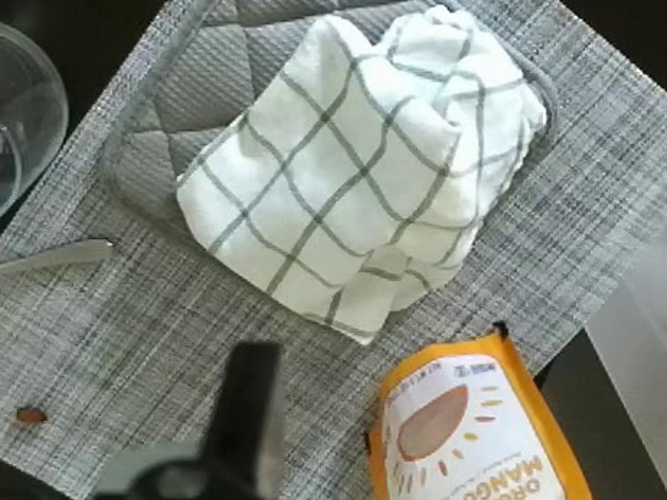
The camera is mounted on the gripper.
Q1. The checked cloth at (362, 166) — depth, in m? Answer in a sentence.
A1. Looking through the camera, the checked cloth at (362, 166) is about 0.528 m away.

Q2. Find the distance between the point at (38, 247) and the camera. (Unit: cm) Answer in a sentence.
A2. The estimated depth of the point at (38, 247) from the camera is 62.1 cm.

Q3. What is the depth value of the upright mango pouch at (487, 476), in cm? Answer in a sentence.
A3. The z-distance from the camera to the upright mango pouch at (487, 476) is 57.7 cm.

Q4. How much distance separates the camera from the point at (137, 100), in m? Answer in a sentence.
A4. In camera coordinates, the point at (137, 100) has a depth of 0.576 m.

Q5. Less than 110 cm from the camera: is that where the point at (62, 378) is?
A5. yes

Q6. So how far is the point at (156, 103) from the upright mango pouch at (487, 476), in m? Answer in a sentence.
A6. The upright mango pouch at (487, 476) lies at a distance from the point at (156, 103) of about 0.272 m.

